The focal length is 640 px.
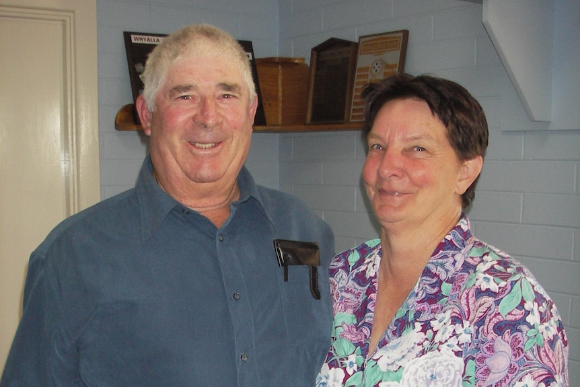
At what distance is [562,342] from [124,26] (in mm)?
2614

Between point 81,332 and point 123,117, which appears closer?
point 81,332

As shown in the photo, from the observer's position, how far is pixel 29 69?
121 inches

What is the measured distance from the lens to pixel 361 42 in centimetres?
304

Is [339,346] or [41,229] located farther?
[41,229]

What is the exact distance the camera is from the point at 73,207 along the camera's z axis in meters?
3.16

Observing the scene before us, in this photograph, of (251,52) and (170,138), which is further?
(251,52)

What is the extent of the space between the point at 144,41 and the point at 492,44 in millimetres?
1675

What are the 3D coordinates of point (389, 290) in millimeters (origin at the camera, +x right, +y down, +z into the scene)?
(247, 239, 1590)

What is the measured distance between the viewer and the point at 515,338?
50.1 inches

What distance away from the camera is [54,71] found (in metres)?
3.13

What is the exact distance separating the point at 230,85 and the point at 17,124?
6.32 feet

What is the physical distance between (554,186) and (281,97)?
60.3 inches

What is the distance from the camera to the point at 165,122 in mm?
1547

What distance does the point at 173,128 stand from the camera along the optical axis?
154 cm

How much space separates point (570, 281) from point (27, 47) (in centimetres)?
259

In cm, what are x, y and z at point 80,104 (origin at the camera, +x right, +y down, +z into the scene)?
(-102, -43, 313)

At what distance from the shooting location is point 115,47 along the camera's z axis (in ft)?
10.5

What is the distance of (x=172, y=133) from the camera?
1.54 m

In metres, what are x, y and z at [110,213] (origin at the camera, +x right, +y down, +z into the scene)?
(-0.42, 0.05, 1.49)

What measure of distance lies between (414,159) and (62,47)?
2.24 metres
